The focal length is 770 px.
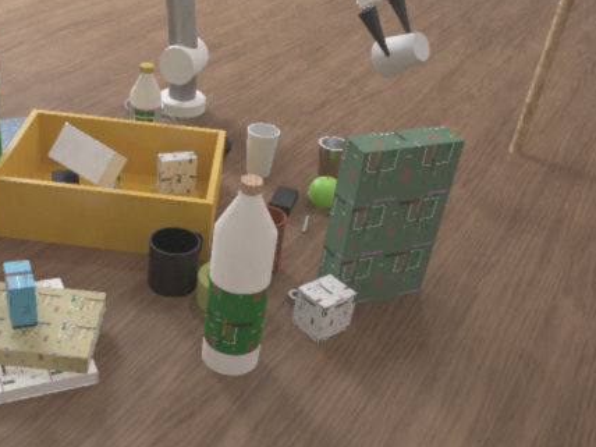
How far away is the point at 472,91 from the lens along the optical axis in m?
2.309

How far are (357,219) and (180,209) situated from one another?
1.038 feet

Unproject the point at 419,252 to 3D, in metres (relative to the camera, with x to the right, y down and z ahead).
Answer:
(0.207, 0.051, 1.353)

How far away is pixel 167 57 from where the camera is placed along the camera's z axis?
1.843 meters

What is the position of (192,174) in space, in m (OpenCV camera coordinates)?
(-0.215, -0.100, 1.578)

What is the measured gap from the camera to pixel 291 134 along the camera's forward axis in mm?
1910

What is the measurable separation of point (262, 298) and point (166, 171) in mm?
541

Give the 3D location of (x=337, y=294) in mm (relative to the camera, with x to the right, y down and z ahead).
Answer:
(63, 114, 1245)

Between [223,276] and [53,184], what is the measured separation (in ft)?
1.437

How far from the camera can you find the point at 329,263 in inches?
51.60

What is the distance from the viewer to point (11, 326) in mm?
1085

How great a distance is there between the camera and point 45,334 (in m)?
1.086

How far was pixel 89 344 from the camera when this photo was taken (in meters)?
1.083

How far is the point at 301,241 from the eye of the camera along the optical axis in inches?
59.12

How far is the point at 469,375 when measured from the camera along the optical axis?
1.237 meters
